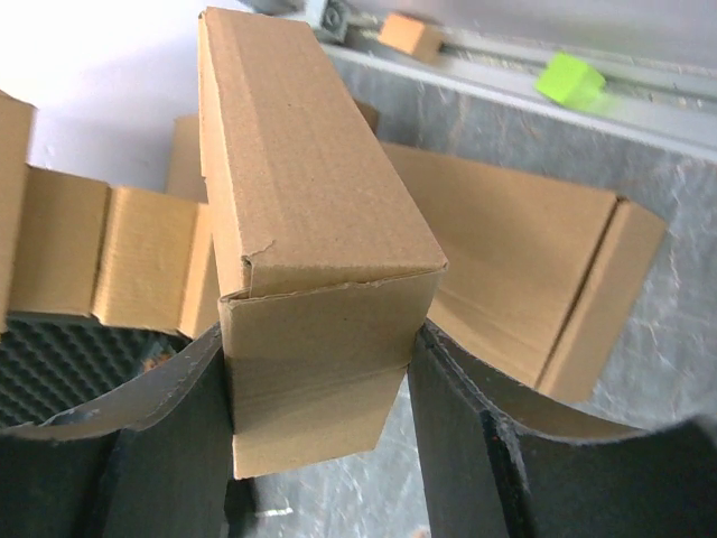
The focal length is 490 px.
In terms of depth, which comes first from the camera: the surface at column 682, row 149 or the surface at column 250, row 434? the surface at column 250, row 434
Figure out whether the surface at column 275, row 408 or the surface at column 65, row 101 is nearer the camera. the surface at column 275, row 408
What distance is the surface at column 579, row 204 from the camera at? 20.5 cm
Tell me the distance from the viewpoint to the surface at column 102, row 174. 51.5 cm
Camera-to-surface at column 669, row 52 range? 24.9 cm
